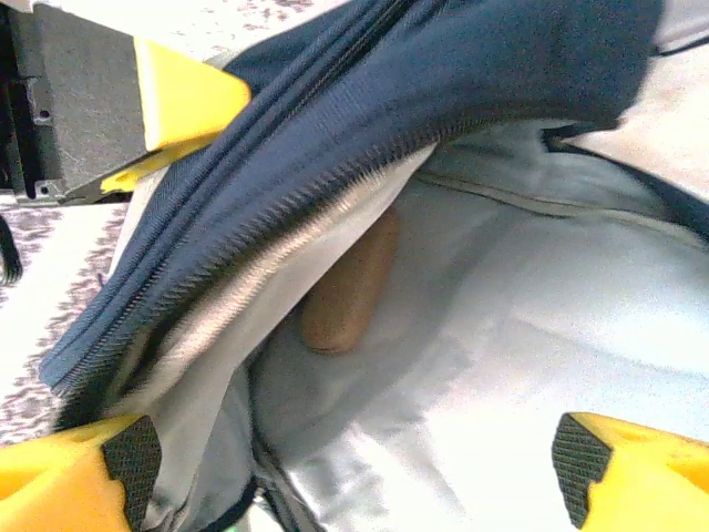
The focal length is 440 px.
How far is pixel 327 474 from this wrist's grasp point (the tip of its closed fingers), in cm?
28.5

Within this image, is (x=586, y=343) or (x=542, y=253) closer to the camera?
(x=586, y=343)

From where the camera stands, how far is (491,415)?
30.7cm

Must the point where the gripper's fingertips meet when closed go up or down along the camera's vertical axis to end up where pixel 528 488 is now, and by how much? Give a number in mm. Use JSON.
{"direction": "down", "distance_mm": 101}

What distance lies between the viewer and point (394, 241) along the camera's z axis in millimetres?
384

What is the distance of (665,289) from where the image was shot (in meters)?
0.282

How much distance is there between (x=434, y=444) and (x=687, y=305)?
191 millimetres

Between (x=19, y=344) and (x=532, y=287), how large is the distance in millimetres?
690

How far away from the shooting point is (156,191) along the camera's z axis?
165 mm

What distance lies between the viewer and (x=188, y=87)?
0.474 feet

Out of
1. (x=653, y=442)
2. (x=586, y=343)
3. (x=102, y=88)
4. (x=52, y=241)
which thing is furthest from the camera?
(x=52, y=241)

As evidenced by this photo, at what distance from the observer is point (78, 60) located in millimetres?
137

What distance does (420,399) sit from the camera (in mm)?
336

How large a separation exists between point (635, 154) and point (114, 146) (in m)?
0.365

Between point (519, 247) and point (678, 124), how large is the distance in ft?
0.492

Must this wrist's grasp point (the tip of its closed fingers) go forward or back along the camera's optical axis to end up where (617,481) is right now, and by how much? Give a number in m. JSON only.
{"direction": "back", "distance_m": 0.020}

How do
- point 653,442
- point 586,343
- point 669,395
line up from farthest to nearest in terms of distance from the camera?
point 586,343
point 669,395
point 653,442

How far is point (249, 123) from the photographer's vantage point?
0.124 m

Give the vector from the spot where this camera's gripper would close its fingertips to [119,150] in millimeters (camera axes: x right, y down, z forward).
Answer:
(-78, -75, 48)

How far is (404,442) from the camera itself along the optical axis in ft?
1.086

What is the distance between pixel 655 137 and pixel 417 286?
220 mm

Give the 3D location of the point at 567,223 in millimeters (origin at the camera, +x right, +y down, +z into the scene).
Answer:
(170, -38, 346)

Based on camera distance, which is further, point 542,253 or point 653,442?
point 542,253

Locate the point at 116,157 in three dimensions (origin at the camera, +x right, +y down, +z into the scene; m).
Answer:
(-0.078, -0.037, 0.142)

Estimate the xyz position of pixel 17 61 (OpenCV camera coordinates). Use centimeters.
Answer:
(-10.9, -6.7, 13.9)

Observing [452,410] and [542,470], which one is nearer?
[542,470]

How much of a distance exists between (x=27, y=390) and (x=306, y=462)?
0.510 m
